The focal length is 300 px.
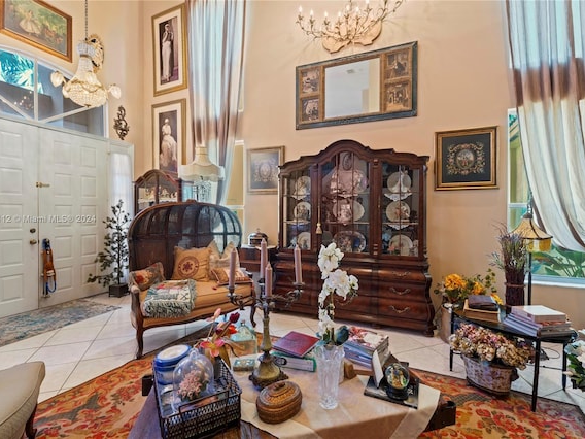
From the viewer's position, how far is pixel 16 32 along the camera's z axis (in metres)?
3.93

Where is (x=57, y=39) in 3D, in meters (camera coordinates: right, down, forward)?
(-3.39, -2.59, 4.38)

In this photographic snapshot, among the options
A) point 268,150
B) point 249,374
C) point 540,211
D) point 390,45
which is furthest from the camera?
point 268,150

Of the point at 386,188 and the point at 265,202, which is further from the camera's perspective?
the point at 265,202

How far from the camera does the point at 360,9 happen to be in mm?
3744

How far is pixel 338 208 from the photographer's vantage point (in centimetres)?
361

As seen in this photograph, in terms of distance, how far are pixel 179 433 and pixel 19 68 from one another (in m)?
5.09

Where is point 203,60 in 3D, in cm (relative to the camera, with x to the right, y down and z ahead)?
(-137, -245, 467)

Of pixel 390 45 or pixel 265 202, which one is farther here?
pixel 265 202

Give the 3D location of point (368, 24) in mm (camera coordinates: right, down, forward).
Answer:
(928, -2394, 3713)

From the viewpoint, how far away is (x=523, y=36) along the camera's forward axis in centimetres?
303

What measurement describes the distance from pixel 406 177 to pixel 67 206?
460cm

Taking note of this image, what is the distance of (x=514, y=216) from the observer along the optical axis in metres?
3.23

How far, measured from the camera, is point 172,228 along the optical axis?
3.64 metres

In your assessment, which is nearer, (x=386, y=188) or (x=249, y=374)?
(x=249, y=374)

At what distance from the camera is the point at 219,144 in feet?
14.7

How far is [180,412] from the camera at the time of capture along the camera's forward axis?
3.77 feet

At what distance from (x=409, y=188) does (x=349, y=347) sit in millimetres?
2158

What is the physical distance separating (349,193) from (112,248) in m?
3.79

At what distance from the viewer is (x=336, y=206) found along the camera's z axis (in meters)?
3.62

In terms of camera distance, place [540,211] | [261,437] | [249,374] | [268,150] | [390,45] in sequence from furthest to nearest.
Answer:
[268,150]
[390,45]
[540,211]
[249,374]
[261,437]

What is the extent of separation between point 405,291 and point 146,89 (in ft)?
17.4

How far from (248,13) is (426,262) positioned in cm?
423
